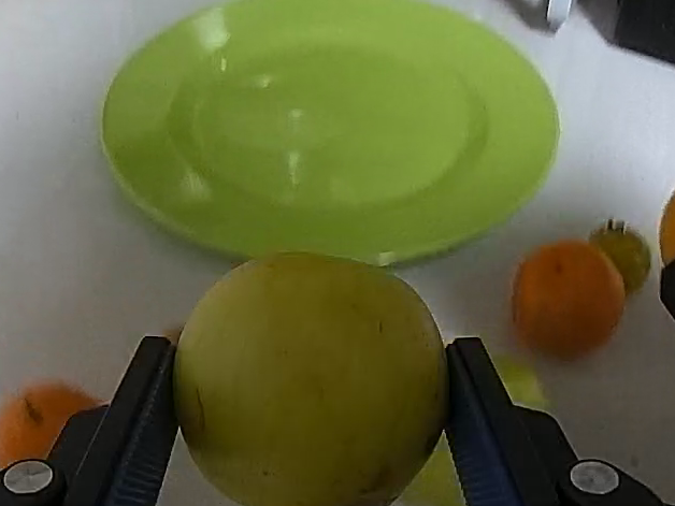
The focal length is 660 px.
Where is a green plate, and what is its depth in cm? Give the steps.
Pixel: (331, 120)
Edge pixels: (102, 114), (557, 135)
Size in the image = sqrt((557 - 102)**2 + (135 - 114)**2) = 455 px
Actual size ~ 21.5 cm
Distance = focal length * actual size / size in the image = 660 * 21.5 / 455 = 31.2 cm
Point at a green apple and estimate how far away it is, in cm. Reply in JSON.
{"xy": [307, 367], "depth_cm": 9.5}
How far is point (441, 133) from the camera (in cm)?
31.4
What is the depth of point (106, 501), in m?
0.072
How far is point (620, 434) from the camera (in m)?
0.200
